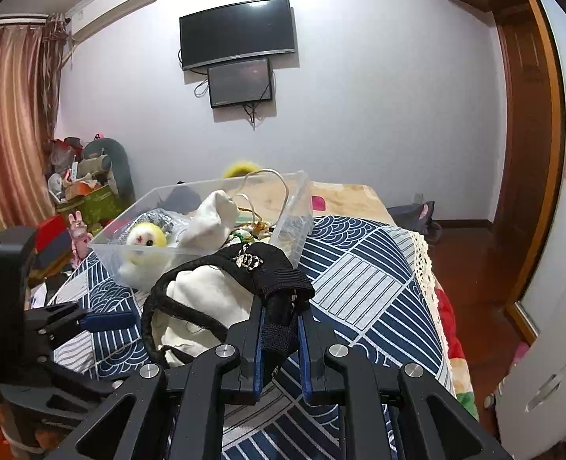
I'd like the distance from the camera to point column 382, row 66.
Approximately 124 centimetres.
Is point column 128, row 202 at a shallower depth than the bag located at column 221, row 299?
nope
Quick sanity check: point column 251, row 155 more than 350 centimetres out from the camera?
nope
